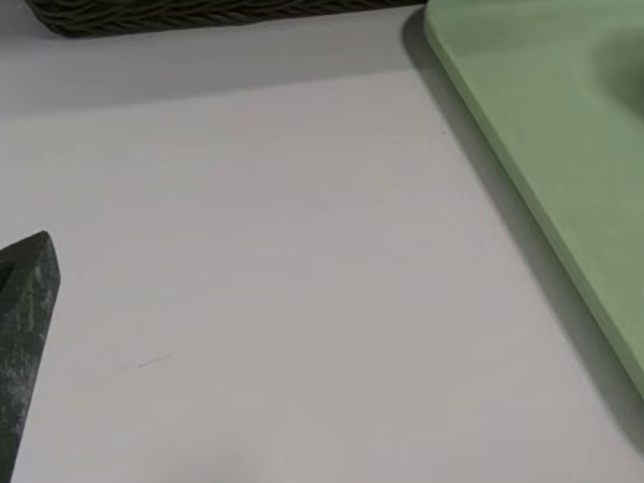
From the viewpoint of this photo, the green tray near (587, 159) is 0.34 metres away.
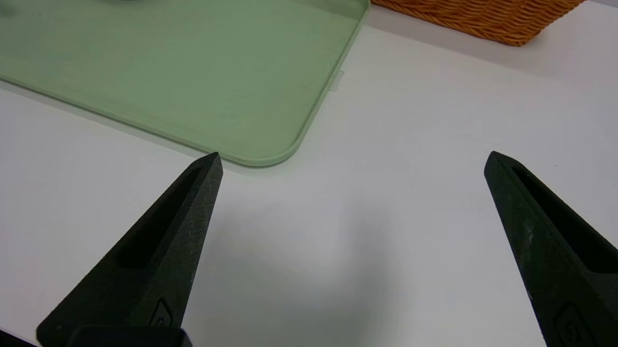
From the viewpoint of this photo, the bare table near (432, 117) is 0.30 metres away.
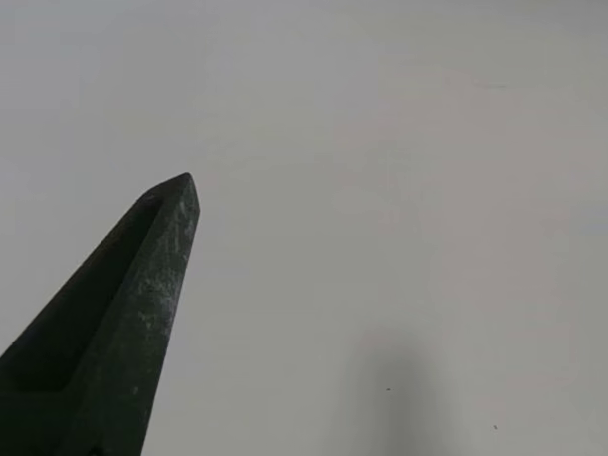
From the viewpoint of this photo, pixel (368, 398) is 0.19 metres away.
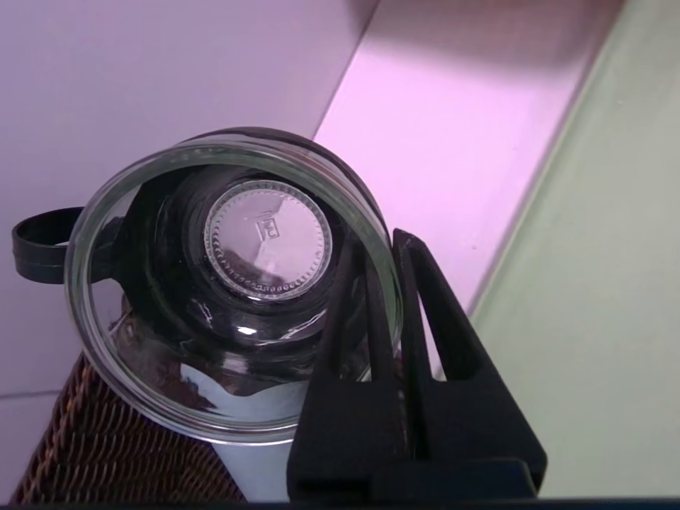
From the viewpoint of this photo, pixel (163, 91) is 0.24 metres away.
